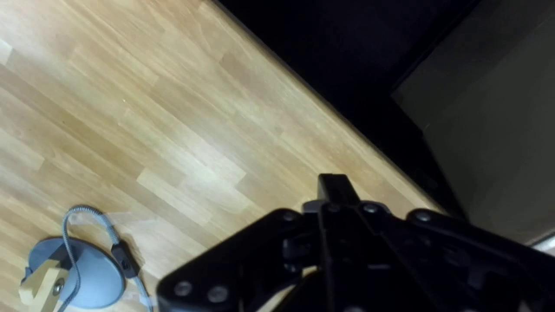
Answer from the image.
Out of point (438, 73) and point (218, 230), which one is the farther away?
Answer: Point (438, 73)
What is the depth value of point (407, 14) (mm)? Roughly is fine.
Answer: About 995 millimetres
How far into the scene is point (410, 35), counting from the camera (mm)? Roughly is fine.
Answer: About 1016 millimetres
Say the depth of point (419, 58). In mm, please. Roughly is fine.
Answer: About 1004 millimetres
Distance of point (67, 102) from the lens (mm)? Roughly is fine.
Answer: About 360 millimetres
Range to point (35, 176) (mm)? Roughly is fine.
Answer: About 412 millimetres
